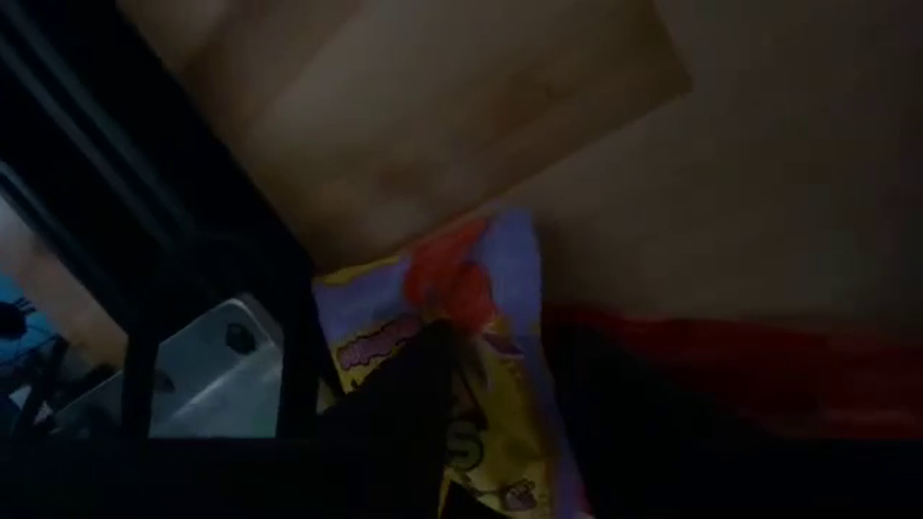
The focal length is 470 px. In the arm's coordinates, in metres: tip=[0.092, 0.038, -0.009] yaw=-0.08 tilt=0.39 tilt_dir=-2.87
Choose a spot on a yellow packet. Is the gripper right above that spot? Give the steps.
Yellow packet: pixel (483, 382)
Going straight down, the gripper lands at: (507, 345)
Offset right in the image ≈ -0.001 m
Offset up in the image ≈ 0.001 m
Image right, in the arm's axes = (cos(yaw), sin(yaw)) = (cos(-0.08), sin(-0.08)) = (0.997, -0.080)
Image up, in the arm's axes = (-sin(yaw), cos(yaw)) = (0.080, 0.997)
Move = offset right × image right + offset up × image up = -0.001 × (0.997, -0.080) + 0.001 × (0.080, 0.997) = (-0.001, 0.001) m
Goal = tip + move = (0.092, 0.038) + (-0.001, 0.001) = (0.091, 0.039) m
Distance to move = √((-0.001)² + 0.001²) = 0.001 m
Lined up (within 0.02 m)? 0.001 < 0.02, so yes
